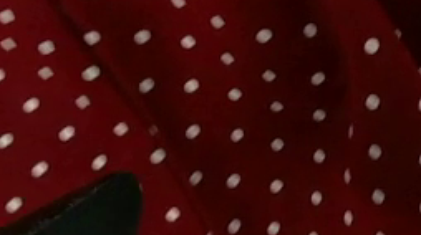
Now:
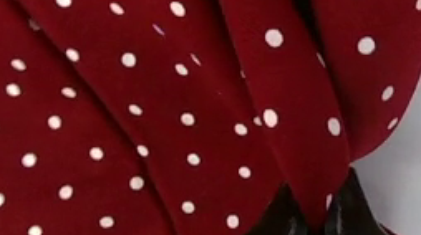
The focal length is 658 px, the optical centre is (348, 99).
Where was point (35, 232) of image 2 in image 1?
hidden
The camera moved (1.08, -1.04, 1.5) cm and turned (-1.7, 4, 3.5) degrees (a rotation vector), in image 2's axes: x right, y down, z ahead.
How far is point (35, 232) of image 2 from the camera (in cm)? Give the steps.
Match in image 1: hidden, so can't triangulate
Depth by eye ≈ 17.6 cm
